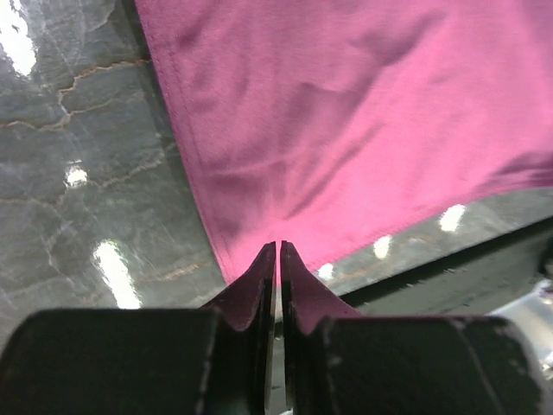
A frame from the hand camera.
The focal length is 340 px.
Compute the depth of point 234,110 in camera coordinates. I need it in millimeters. roughly 125 mm
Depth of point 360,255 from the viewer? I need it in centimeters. roughly 21.6 cm
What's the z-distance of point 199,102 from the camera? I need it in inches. roughly 4.6 in
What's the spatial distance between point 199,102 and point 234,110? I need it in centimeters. roughly 1.3 cm
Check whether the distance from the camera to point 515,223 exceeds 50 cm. nope
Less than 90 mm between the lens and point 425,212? nope
